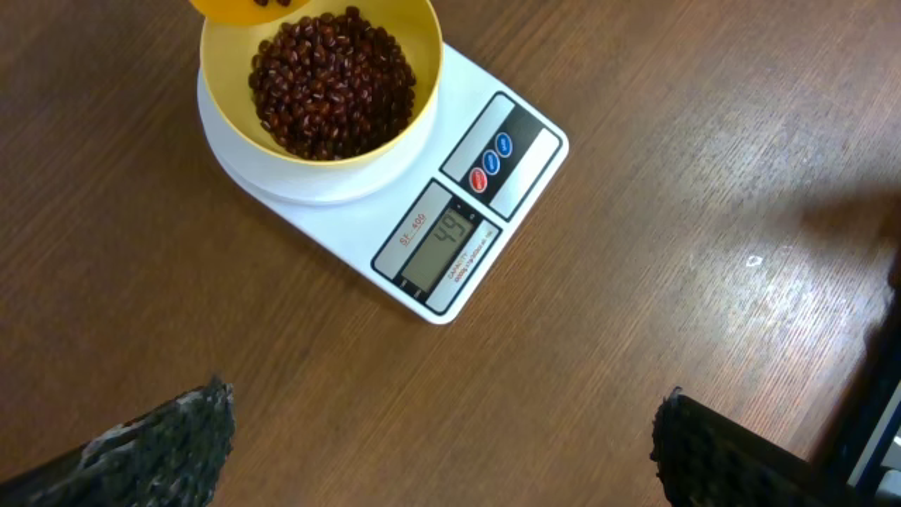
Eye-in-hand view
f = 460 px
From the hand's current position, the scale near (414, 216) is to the left.
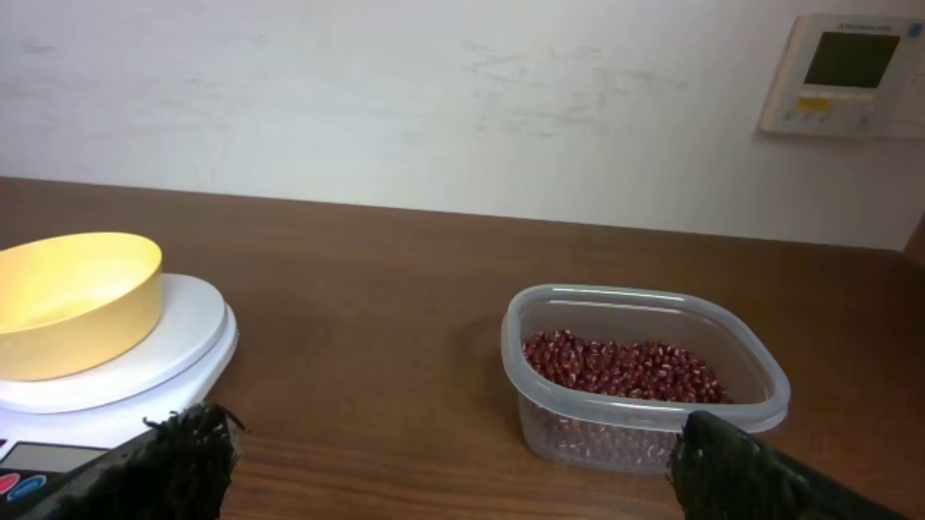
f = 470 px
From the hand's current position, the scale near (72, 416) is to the left.
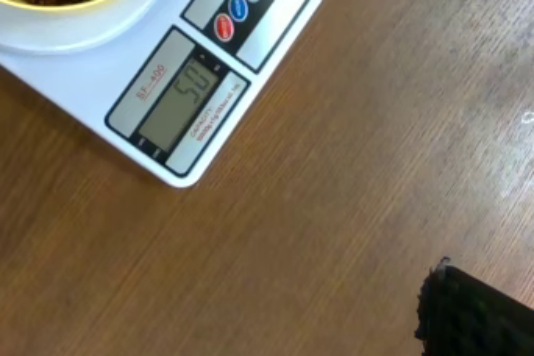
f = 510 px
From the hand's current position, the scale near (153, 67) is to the left.
